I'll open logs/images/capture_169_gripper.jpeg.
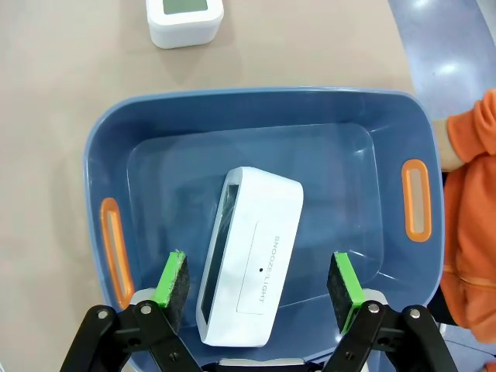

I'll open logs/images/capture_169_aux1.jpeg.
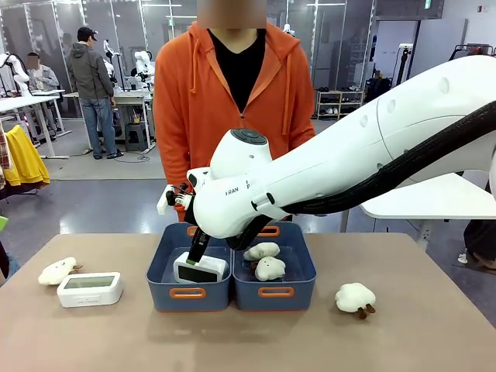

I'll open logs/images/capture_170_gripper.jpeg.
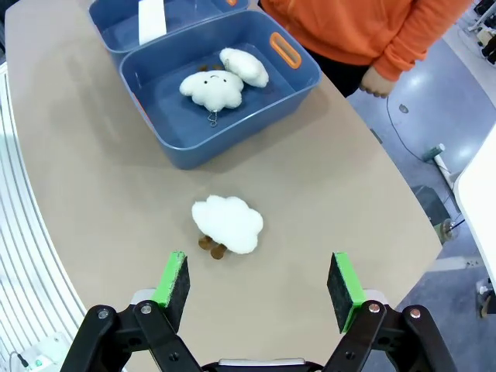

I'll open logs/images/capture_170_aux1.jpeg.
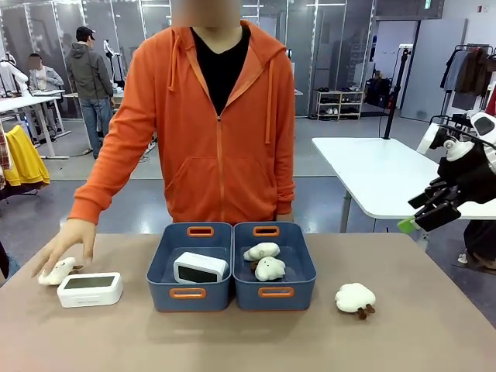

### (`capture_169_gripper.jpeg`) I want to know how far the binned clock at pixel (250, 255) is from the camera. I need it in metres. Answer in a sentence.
The depth is 0.185 metres.

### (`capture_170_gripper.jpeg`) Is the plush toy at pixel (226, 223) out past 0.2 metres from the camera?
yes

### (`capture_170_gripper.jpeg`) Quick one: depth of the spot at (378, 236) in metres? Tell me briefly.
Roughly 0.460 metres.

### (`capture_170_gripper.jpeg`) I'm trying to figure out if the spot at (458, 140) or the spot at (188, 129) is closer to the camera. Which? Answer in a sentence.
It looks like the spot at (188, 129) is nearer.

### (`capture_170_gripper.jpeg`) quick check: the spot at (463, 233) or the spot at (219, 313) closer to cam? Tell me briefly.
The spot at (219, 313), it seems.

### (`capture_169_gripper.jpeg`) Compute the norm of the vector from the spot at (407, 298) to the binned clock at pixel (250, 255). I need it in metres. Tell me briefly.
About 0.173 metres apart.

